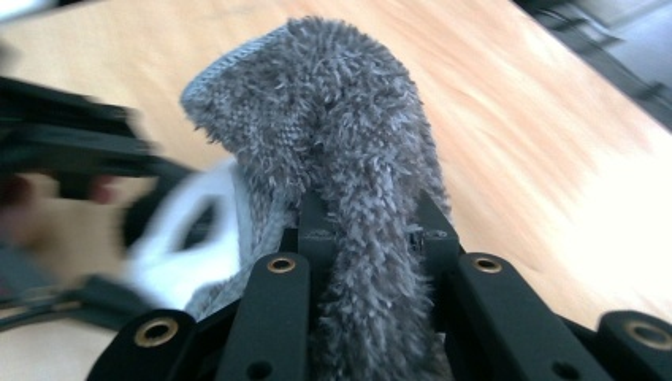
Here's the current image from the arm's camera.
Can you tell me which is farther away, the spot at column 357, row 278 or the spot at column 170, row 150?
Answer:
the spot at column 170, row 150
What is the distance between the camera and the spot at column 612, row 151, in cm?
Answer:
27.4 centimeters
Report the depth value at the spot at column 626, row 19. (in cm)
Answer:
136.2 centimeters
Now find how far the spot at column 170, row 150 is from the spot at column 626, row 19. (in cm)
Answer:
181.2 centimeters
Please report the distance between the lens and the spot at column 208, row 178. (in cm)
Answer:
14.8 centimeters
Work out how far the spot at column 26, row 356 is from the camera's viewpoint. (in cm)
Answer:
19.1 centimeters
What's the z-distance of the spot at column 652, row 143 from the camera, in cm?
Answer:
27.9 centimeters
